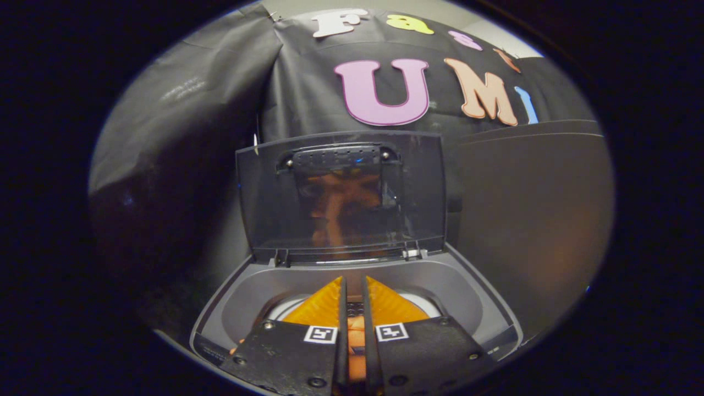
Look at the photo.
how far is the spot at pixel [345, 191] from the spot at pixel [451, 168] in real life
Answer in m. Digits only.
0.408
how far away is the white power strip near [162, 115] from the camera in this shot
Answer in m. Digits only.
Not in this picture.
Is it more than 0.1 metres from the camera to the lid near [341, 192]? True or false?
True.
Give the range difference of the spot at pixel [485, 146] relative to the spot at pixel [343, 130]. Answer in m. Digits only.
-0.282
